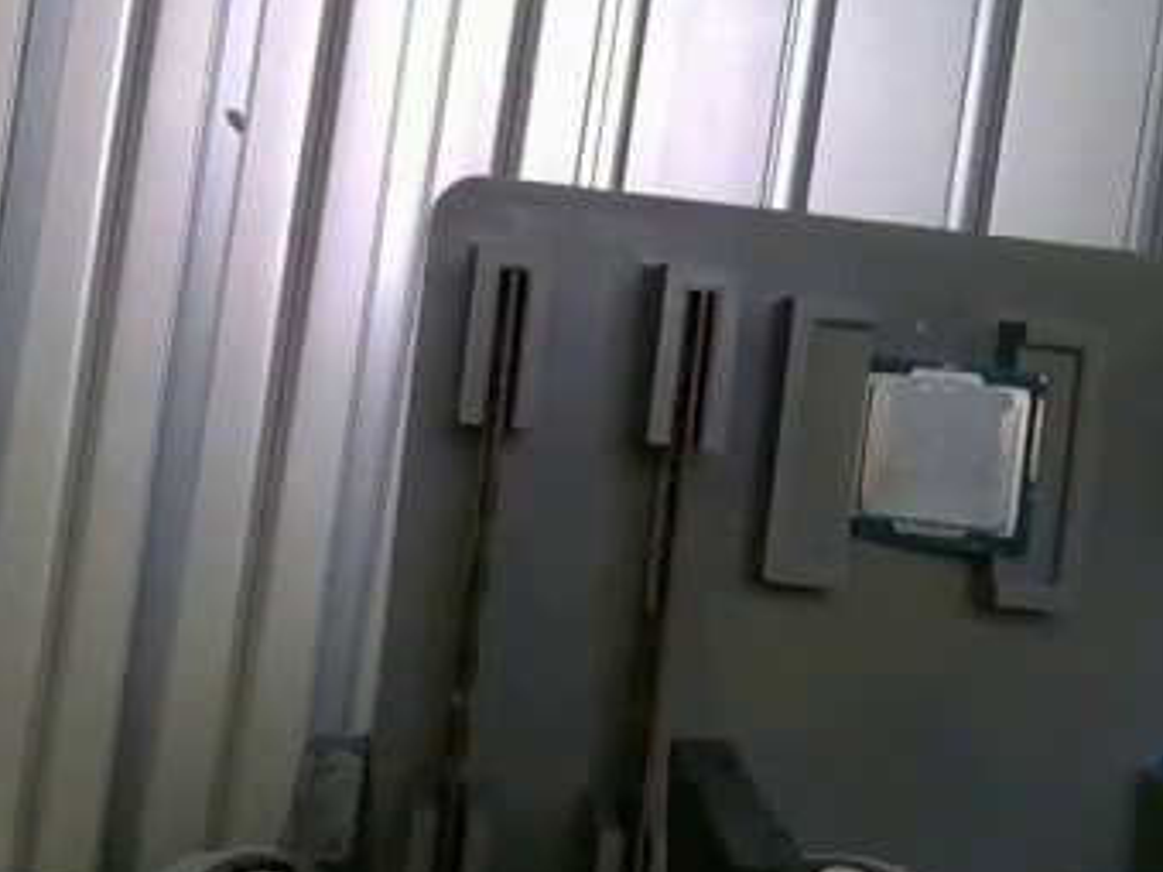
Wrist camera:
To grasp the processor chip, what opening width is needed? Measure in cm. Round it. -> 3
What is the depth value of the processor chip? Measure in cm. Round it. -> 27
